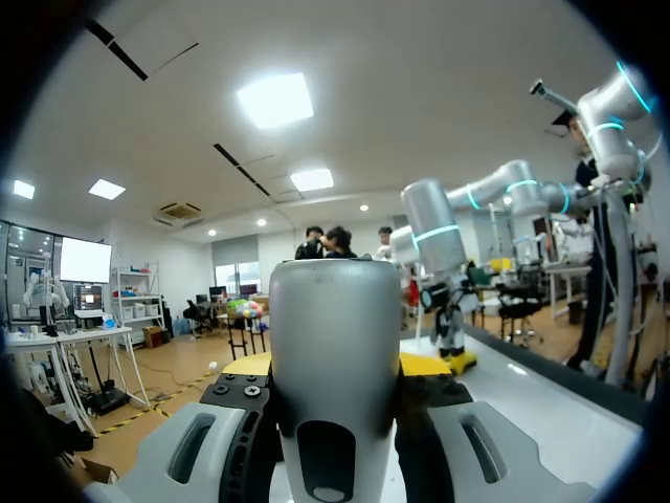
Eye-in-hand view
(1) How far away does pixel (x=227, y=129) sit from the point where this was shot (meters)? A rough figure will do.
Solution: 1.8 m.
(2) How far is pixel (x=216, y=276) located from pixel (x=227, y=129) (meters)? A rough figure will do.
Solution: 4.2 m.
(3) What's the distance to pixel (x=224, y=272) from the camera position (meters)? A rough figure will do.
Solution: 5.0 m.
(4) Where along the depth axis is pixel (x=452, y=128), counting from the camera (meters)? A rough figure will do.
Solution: 2.2 m.
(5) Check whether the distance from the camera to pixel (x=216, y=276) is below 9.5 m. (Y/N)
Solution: Y.
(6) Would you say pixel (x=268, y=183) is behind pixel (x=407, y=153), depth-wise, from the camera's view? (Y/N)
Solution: Y.
